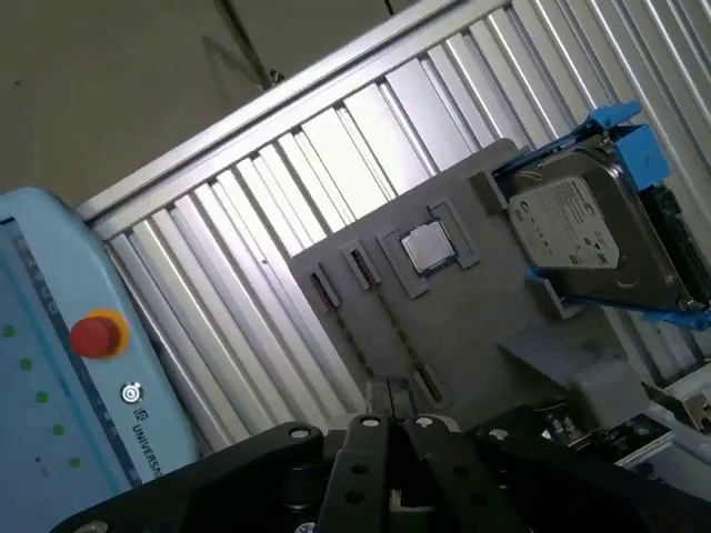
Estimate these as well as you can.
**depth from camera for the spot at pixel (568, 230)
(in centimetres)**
27.3 cm

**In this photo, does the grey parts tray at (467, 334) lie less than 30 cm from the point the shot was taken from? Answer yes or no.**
no

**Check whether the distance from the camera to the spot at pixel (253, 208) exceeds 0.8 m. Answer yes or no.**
no

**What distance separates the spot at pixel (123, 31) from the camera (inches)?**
43.0 in

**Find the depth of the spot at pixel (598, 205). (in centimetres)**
23.2 cm

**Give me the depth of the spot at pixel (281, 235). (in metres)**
0.357 m

